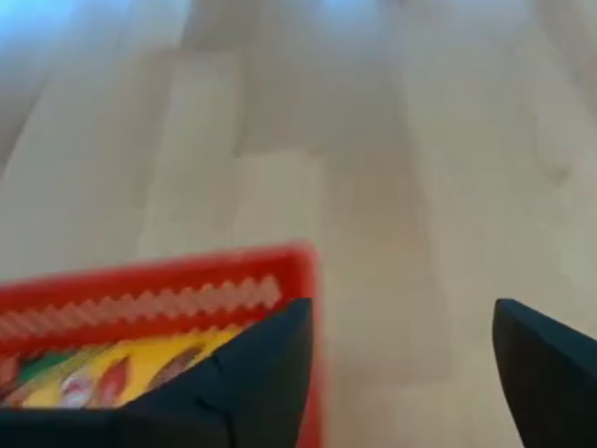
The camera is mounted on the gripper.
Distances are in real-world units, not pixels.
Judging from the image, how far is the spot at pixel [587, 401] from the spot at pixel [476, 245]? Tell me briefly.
Best guess: 13.9 centimetres.
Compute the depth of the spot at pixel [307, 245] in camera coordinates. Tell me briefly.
Its depth is about 21.7 centimetres.
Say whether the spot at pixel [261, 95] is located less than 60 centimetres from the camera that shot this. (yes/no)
yes
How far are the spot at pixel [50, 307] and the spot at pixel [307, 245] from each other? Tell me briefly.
Best guess: 10.2 centimetres.
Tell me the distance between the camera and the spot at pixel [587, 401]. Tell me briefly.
About 6.3 centimetres from the camera.
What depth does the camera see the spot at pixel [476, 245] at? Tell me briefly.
It's roughly 19.6 centimetres from the lens.
